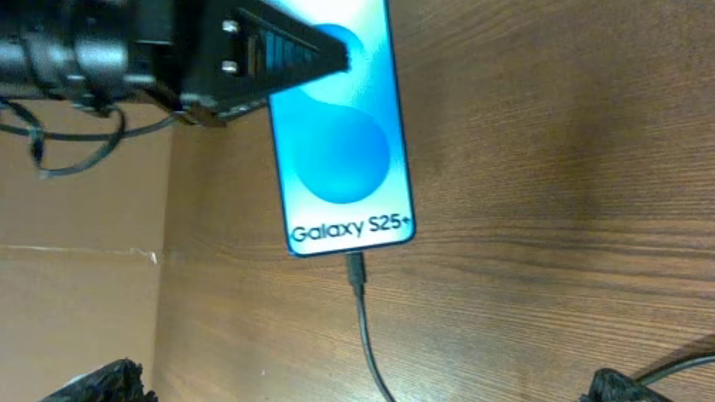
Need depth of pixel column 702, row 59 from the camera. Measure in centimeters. 21.8 cm.
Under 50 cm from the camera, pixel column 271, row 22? Yes.
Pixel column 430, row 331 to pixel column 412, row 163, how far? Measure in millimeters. 132 mm.
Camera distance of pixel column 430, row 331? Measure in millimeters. 334 mm.
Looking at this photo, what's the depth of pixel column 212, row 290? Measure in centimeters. 68.9 cm.
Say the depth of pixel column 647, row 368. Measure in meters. 0.218 m.
